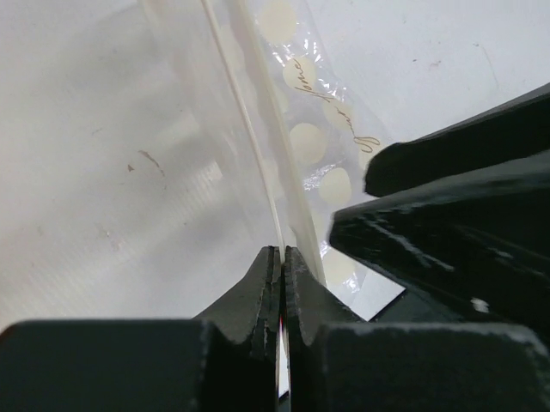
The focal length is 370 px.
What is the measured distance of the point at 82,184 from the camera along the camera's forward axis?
0.284 meters

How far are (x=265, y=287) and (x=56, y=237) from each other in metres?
0.242

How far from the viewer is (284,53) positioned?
322 millimetres

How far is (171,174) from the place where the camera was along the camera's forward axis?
301mm

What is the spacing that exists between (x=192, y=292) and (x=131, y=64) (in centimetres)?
18.6

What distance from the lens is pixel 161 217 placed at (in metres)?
0.300

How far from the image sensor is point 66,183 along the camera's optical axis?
0.281 metres

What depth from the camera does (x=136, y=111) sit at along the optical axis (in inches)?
11.56

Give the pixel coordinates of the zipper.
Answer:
[254,145]

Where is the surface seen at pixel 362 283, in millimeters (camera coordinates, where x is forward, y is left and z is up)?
(350, -83, -73)

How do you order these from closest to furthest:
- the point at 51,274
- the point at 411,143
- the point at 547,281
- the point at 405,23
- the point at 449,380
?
the point at 449,380, the point at 547,281, the point at 411,143, the point at 51,274, the point at 405,23

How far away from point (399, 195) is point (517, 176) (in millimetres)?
29

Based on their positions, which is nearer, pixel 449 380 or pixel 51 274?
pixel 449 380

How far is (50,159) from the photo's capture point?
10.94 inches

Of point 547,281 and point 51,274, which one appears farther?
point 51,274

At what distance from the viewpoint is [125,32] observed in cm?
29.1

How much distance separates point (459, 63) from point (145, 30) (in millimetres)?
302

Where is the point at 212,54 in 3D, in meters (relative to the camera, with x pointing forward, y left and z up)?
(0.309, 0.051, 0.125)
